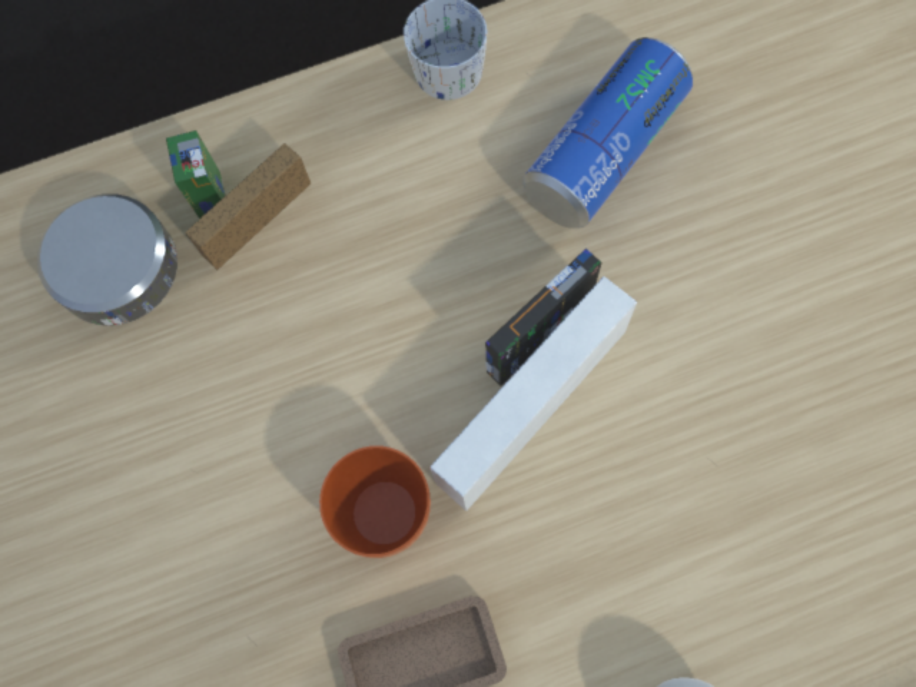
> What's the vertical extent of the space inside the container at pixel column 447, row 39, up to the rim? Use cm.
4 cm
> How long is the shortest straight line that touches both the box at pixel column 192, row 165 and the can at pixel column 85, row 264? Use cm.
2 cm
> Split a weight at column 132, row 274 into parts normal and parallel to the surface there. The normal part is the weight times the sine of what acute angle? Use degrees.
90°
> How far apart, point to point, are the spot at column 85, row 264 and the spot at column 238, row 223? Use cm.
10 cm
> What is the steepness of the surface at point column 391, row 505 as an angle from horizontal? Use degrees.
0°
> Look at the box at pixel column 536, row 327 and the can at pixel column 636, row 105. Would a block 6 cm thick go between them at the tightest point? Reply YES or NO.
NO
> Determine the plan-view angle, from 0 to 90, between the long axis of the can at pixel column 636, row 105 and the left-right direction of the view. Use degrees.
53°
